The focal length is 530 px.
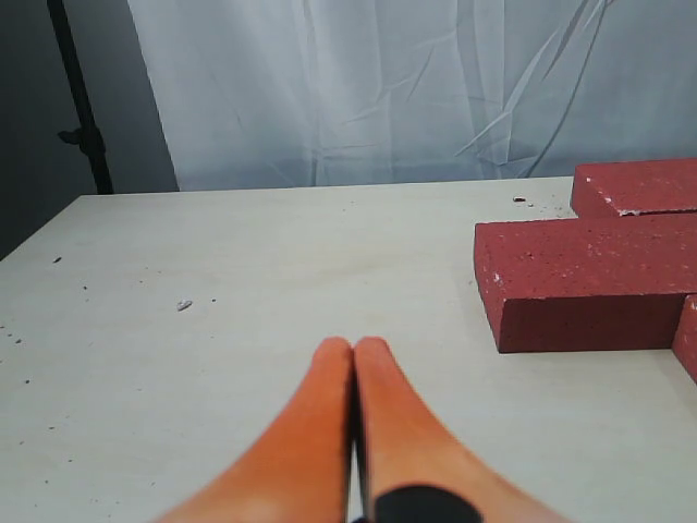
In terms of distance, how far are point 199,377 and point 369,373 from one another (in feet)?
1.112

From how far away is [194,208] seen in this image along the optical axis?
2.226 feet

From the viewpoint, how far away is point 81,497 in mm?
324

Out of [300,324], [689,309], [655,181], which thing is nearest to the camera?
[689,309]

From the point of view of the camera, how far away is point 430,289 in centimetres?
48.5

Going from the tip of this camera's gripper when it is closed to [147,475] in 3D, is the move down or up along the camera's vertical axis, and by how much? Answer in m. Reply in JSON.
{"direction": "down", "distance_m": 0.115}

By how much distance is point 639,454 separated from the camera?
321 millimetres

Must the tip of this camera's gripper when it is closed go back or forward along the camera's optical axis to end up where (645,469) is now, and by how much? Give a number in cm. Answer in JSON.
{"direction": "forward", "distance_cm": 19.3}

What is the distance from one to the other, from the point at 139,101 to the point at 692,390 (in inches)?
28.02

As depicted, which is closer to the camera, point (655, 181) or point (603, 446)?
point (603, 446)

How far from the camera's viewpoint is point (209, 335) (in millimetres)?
449

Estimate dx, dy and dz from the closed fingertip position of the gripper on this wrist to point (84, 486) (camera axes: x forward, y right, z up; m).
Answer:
(0.211, -0.162, -0.120)

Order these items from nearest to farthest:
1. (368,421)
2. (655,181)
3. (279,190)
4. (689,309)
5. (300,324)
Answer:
(368,421), (689,309), (300,324), (655,181), (279,190)

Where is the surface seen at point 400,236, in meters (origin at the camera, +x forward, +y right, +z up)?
(0.575, 0.058, 0.001)

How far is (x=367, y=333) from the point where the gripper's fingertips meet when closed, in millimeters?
319

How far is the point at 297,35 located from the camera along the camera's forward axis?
67.6cm

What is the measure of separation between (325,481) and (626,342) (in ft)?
1.289

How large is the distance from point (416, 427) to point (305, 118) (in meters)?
0.678

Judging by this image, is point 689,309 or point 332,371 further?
point 689,309

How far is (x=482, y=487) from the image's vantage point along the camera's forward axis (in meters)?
0.064

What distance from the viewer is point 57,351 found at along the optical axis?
1.461 feet

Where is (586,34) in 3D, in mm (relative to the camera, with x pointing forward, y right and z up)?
(660, 292, 248)

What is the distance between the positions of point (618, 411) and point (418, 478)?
1.111 feet

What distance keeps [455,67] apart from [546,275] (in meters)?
0.372

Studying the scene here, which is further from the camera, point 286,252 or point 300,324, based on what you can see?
point 286,252

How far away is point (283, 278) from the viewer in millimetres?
516

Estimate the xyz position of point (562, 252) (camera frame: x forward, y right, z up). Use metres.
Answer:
(0.434, 0.174, -0.012)
